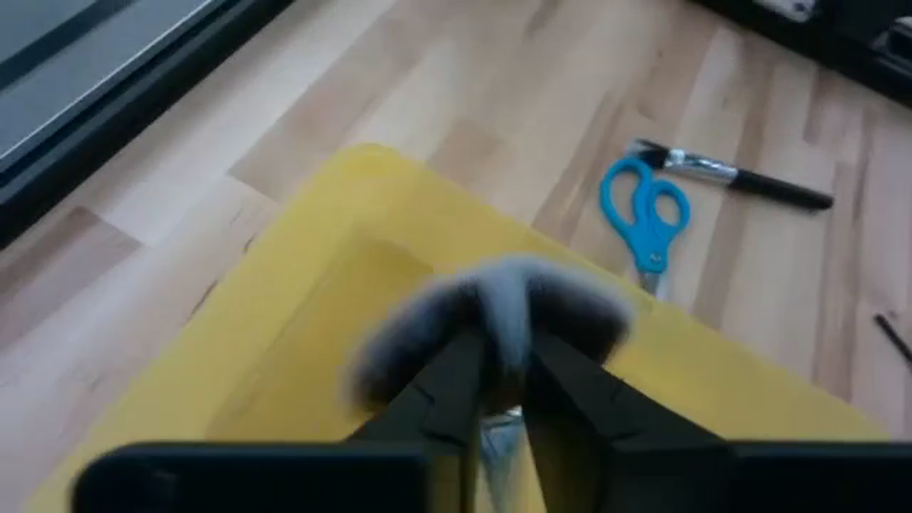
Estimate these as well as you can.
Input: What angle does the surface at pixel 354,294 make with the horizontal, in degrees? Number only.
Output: 1
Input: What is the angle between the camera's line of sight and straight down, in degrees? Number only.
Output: 26
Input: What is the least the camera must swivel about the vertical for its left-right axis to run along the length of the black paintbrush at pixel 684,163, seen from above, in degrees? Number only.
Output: 14
